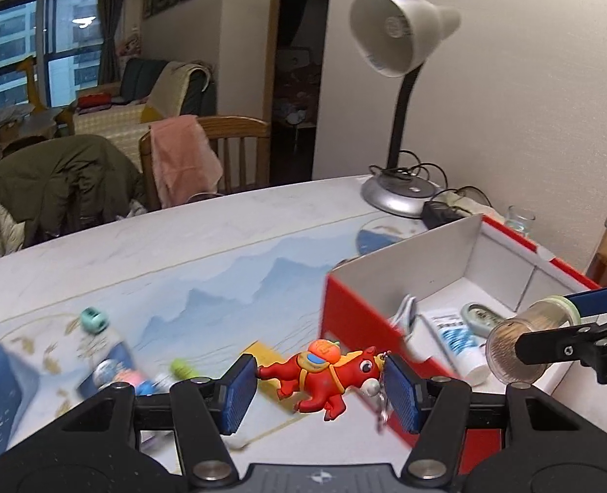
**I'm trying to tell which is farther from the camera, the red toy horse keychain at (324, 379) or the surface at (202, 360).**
The surface at (202, 360).

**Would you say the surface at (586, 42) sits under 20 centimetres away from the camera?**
No.

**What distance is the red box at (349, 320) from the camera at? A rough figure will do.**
Approx. 32 centimetres.

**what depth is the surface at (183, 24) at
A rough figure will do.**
Approx. 227 centimetres.

